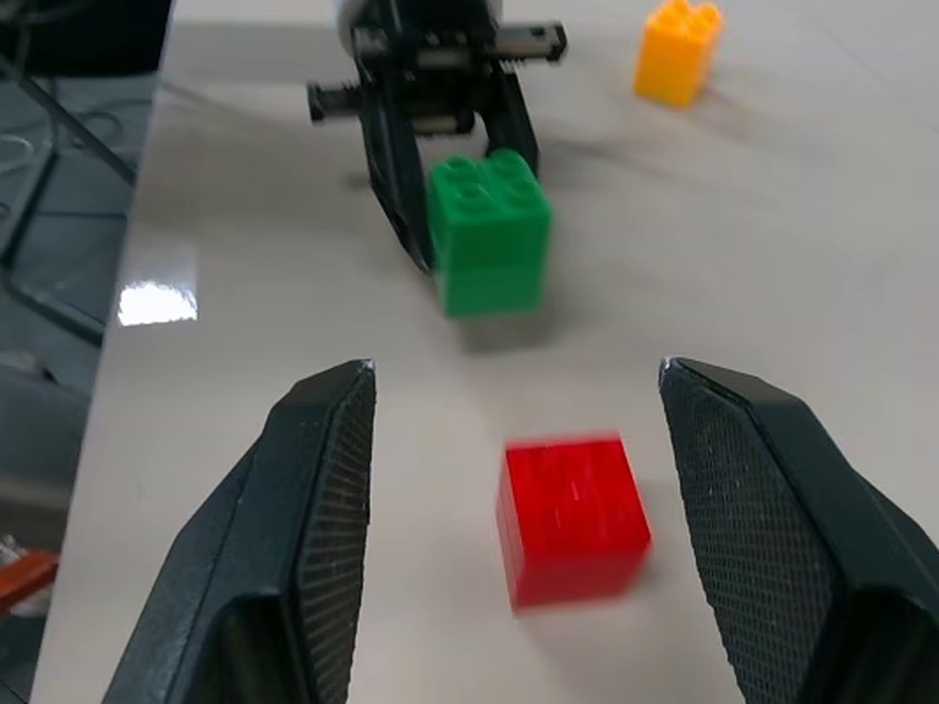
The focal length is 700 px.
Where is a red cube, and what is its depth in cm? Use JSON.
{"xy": [571, 520], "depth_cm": 15.8}
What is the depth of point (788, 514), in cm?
6.7
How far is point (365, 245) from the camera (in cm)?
26.5
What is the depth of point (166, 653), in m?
0.057
